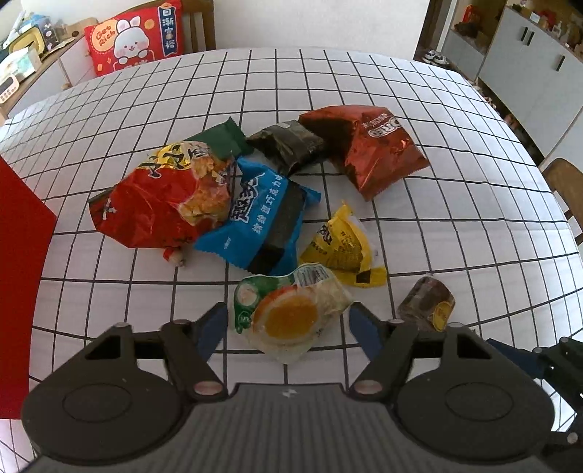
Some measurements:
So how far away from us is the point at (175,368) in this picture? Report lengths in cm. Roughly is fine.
7 cm

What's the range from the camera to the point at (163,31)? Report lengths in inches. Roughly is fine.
24 in

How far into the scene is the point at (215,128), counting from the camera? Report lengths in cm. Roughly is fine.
24 cm

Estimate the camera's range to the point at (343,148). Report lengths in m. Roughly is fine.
0.20 m

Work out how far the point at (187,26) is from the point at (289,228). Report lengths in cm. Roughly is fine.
95 cm

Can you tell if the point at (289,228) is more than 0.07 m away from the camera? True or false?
true

